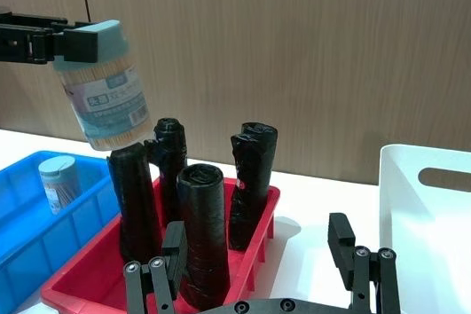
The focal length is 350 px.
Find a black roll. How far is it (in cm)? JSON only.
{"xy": [139, 231], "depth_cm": 39.3}
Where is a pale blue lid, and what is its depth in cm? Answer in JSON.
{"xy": [112, 43], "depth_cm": 22.0}
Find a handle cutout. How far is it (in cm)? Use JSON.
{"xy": [435, 177], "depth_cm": 57.2}
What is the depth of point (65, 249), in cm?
44.0
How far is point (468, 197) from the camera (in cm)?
48.0
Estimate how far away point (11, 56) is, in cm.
18.5
